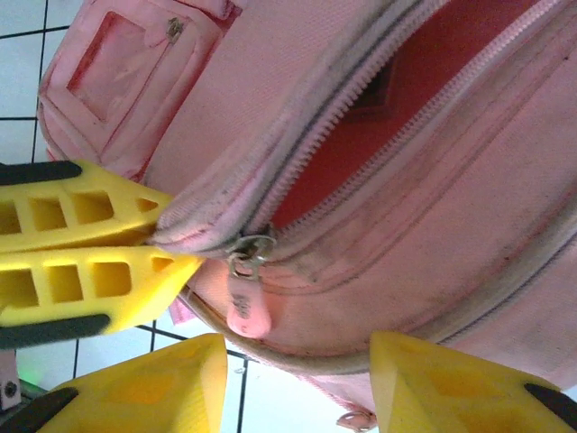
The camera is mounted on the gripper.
> need distance pixel (407,369) to pixel (241,368)
A: 9.9 inches
B: 4.7 inches
A
> What's the camera's distance to pixel (261,380)?
A: 11.3 inches
B: 6.1 inches
A
> How much distance separates the camera from pixel (212,33)?
A: 3.6 inches
B: 7.8 inches
C: 35.4 inches
D: 16.6 inches
B
> Checking: how far is pixel (108,26) from my camera right now?
A: 5.7 inches
B: 3.5 inches
C: 9.2 inches
C
> Let me know the depth of pixel (241,368).
A: 5.3 inches
B: 55.4 inches
C: 11.6 inches
D: 25.3 inches
C
